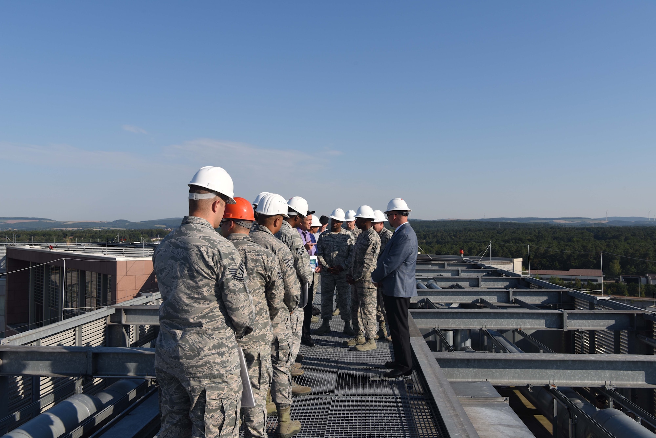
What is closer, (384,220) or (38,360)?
(38,360)

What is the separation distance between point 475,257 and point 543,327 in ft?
59.9

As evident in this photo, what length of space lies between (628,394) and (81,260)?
20.1 metres

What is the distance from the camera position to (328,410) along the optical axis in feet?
12.7

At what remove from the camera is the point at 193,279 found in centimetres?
220

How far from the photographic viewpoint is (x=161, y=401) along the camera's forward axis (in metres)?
2.31

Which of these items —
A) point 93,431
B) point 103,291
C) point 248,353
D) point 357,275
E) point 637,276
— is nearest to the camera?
point 248,353

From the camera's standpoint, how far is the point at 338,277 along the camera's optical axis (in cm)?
639

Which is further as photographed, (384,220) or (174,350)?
(384,220)

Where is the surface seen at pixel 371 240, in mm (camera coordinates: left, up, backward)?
(-601, -297, -5473)

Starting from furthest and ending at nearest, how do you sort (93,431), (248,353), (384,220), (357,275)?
(384,220) > (357,275) > (93,431) > (248,353)

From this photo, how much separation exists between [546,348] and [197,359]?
6800mm

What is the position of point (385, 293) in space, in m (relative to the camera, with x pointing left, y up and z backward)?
(-0.65, -0.85, -4.54)

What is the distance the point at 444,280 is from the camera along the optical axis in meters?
10.9

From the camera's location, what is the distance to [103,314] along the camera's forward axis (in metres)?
6.39

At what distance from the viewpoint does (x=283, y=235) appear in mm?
4484

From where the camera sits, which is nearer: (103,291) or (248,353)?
(248,353)

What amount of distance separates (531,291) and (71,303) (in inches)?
805

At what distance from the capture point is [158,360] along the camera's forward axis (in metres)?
2.23

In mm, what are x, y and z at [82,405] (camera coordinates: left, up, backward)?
(2444, -1852, -3965)

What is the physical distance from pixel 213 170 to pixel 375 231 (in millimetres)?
3813

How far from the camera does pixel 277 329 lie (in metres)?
3.47

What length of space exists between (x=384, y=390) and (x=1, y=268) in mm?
30735
